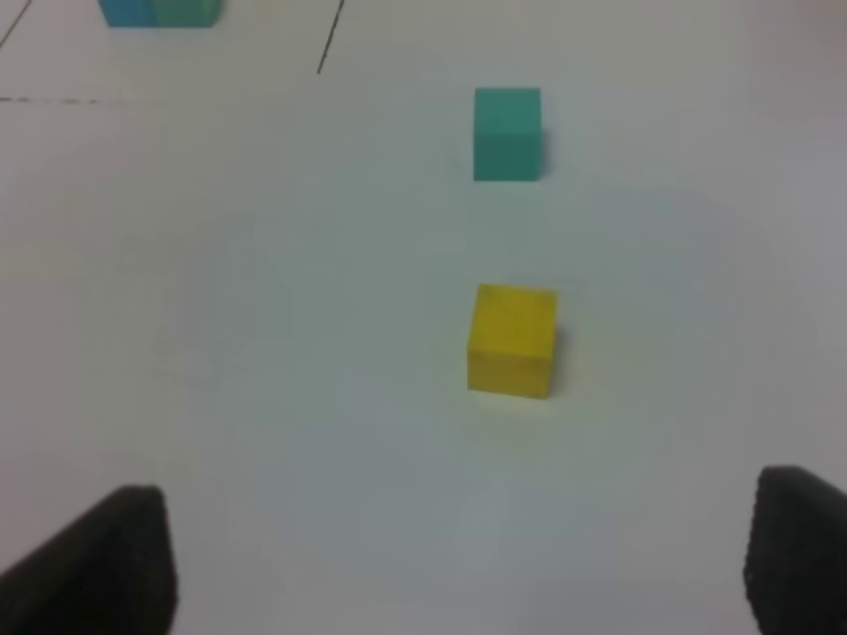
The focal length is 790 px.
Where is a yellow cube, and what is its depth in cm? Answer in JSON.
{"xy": [512, 339], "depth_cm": 37.0}
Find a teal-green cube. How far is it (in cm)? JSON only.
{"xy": [506, 131], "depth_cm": 45.9}
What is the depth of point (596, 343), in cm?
41.0
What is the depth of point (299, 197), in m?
0.491
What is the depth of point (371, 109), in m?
0.541
